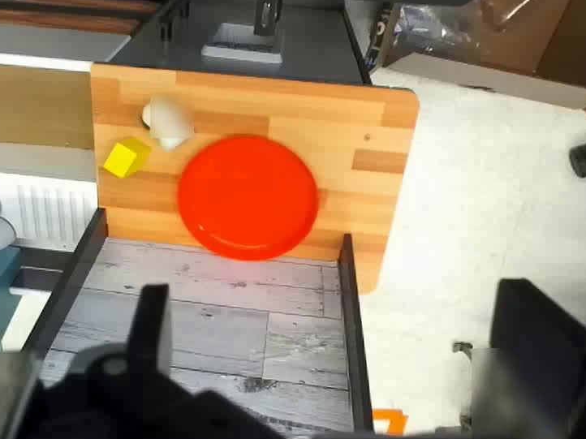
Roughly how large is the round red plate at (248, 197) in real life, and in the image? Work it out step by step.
True size: about 18.5 cm
Edges: (176, 197), (320, 197)
Size in pixels = 320 - 176 = 144 px
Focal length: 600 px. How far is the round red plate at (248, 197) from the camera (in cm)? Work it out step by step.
Distance from the camera = focal length * true size / size in pixels = 600 * 18.5 / 144 = 77.1 cm
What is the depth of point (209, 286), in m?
0.75
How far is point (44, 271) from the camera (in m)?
0.82
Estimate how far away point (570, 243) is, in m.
1.33
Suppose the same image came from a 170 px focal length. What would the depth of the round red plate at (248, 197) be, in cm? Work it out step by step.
Distance from the camera = focal length * true size / size in pixels = 170 * 18.5 / 144 = 21.8 cm
